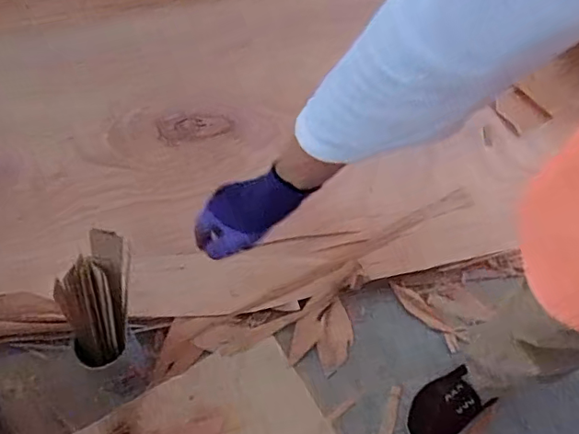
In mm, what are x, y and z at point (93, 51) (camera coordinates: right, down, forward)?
(-476, -401, 1246)

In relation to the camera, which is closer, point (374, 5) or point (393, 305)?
point (393, 305)

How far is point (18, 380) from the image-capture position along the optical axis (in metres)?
1.01

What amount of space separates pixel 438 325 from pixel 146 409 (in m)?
0.59

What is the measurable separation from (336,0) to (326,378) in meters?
0.94

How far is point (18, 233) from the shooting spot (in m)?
1.06

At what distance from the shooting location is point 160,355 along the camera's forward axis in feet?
3.30

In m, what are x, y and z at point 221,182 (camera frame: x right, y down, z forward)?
(-0.150, -0.076, 1.141)

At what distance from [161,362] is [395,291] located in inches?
19.31

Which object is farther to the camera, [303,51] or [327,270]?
[303,51]

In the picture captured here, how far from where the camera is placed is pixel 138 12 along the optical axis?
124.5 centimetres

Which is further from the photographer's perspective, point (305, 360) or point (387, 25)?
point (305, 360)

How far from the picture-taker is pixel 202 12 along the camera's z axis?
4.258ft

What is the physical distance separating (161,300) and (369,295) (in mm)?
422

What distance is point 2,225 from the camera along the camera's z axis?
1.06 meters

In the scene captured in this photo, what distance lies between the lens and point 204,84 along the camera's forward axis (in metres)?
1.25

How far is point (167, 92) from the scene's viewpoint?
1242mm

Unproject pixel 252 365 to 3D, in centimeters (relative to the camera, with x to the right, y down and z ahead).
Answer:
(-7.3, 29.2, 102.3)

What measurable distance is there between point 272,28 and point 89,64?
46.2cm

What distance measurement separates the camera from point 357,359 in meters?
1.04

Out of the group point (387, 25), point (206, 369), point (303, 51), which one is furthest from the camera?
point (303, 51)

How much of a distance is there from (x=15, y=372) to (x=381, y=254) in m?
0.77

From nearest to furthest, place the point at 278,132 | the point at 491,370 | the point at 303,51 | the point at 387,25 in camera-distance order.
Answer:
the point at 387,25 < the point at 491,370 < the point at 278,132 < the point at 303,51
